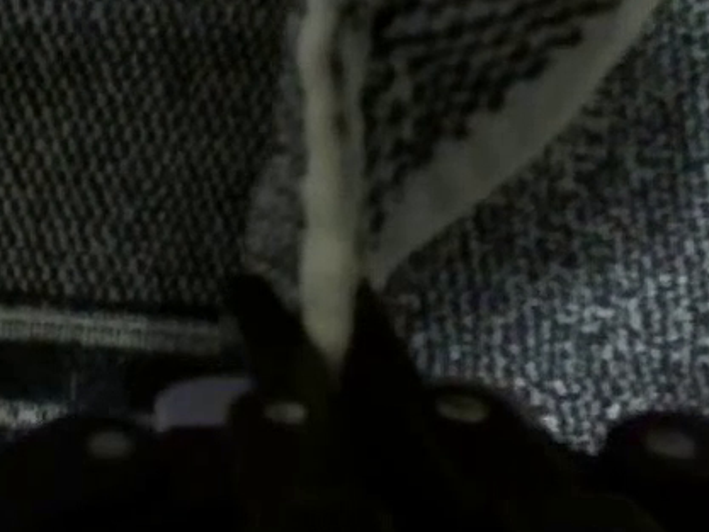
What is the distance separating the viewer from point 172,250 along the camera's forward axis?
0.815 feet

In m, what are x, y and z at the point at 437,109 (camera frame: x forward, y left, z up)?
(0.165, -0.010, 0.020)

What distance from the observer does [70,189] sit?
24.4cm

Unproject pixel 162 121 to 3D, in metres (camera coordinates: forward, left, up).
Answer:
(0.243, 0.038, 0.028)

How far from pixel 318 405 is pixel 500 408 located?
1.9 cm

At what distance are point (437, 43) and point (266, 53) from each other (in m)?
0.09

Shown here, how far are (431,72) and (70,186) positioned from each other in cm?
10.3

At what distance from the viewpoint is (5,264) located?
0.25 metres

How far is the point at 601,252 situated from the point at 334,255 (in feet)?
0.32

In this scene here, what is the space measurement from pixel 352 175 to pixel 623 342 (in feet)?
0.33

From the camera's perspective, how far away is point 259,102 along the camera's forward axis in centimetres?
24.5

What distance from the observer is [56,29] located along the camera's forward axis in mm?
238

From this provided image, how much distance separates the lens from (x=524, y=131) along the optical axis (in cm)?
16.5

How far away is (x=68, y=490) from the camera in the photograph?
0.11m

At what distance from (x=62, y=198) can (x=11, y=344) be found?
3.2 cm

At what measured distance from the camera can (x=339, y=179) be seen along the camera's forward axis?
6.50 inches

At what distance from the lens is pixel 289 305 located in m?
0.16

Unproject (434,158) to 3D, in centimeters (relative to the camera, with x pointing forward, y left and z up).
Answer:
(16.7, -1.0, 1.4)
